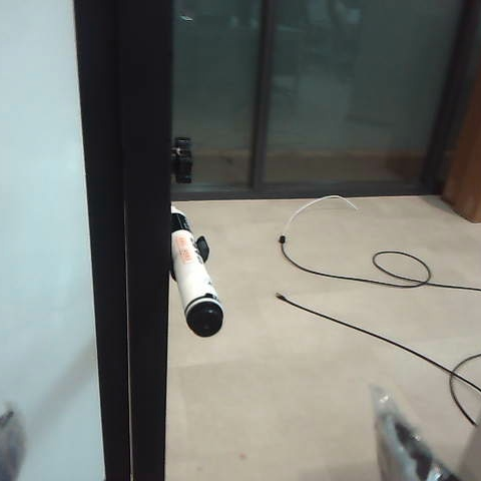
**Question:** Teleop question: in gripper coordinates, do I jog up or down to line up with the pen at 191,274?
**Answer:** Down

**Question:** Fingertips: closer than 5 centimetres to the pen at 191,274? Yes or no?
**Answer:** No

